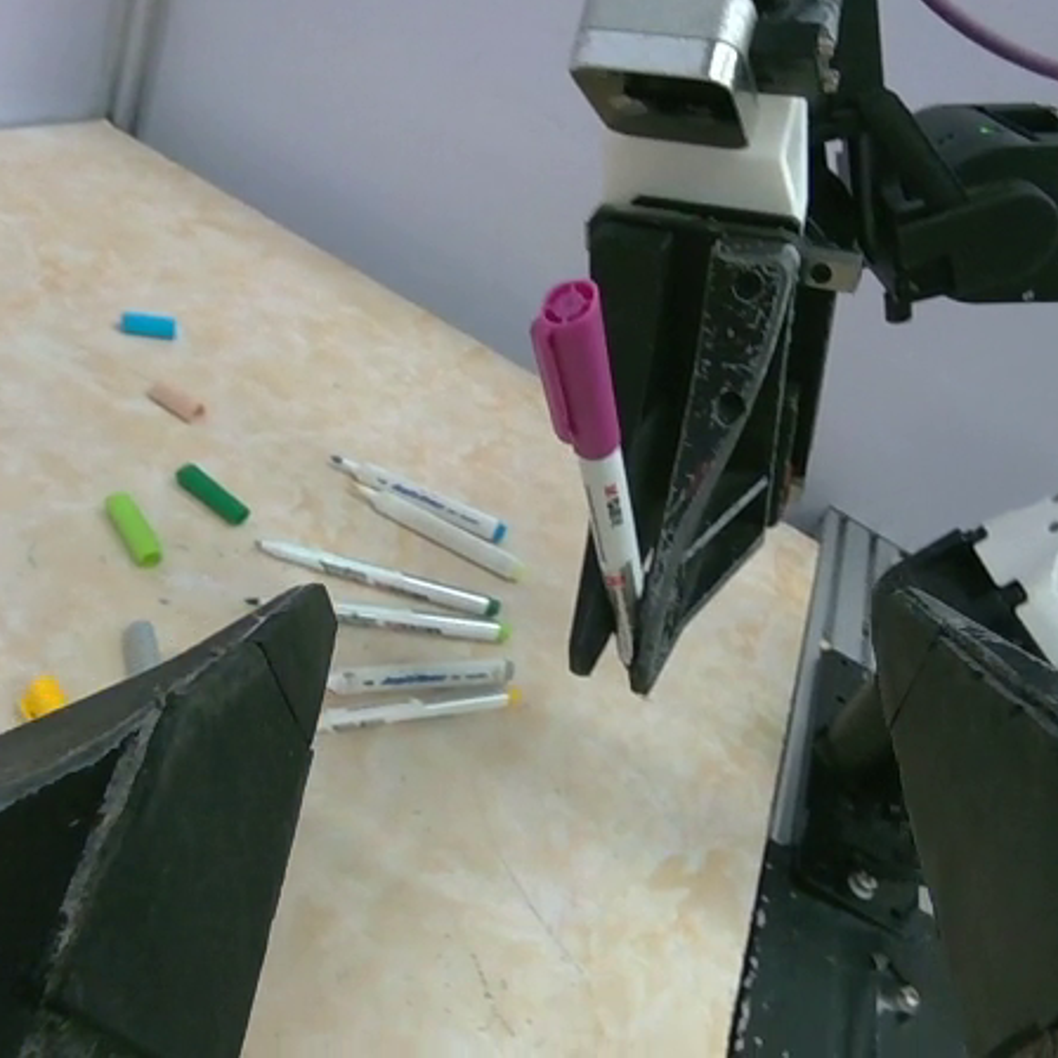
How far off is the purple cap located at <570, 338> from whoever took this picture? 176 mm
